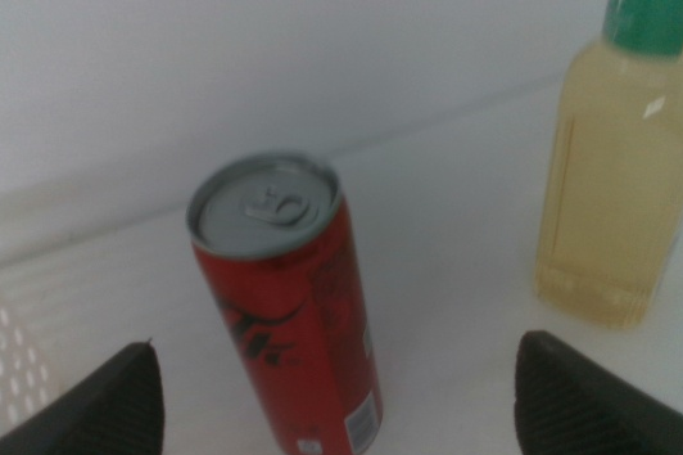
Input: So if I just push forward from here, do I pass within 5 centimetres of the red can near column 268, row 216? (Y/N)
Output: Y.
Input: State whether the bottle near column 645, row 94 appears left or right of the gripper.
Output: Right.
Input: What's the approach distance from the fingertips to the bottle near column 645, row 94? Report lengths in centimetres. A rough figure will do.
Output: 14 centimetres.
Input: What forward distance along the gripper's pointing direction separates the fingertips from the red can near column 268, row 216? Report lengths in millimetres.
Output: 75 millimetres.
